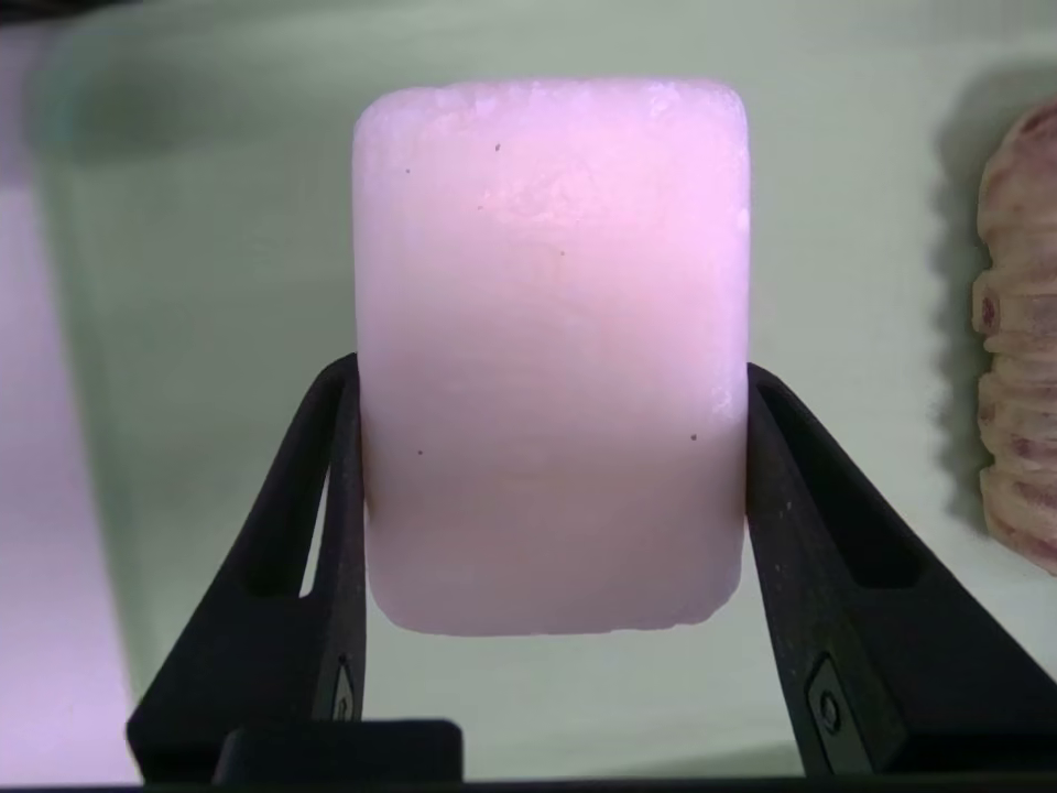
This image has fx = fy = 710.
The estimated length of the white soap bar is 8.9 cm.
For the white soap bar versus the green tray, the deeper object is the green tray.
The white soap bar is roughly 6.3 cm across.
